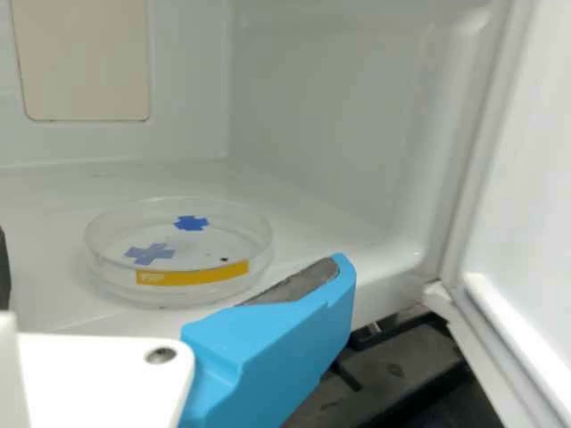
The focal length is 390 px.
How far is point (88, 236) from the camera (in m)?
0.19
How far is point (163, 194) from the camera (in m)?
0.31
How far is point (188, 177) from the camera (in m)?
0.35
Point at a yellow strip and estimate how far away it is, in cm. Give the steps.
Pixel: (167, 278)
Edge pixels: (136, 280), (248, 270)
Span in pixels = √((248 − 136)² + (280 − 270)²) = 112 px
Actual span ≈ 4.8 cm
Depth = focal length × actual span / span in pixels = 390 × 4.8 / 112 = 16.7 cm
